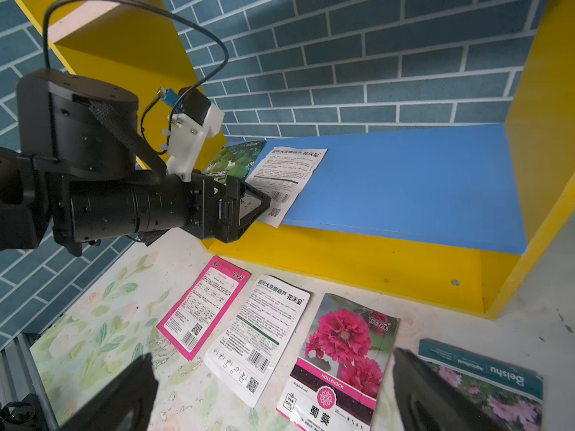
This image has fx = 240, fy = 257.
end-effector offset to the crimson bloom at (363, 374)	13 centimeters right, 22 centimeters down, 14 centimeters forward.
left or right from the jaws to the pink-edged packet at (193, 318)	Left.
fingertips to the blue board at (425, 186) along approach axis	23 centimeters.
sideways offset of the blue board at (425, 186) from fingertips	20 centimeters right.
the white packet at (243, 355) offset left or right of the fingertips	4 centimeters left.
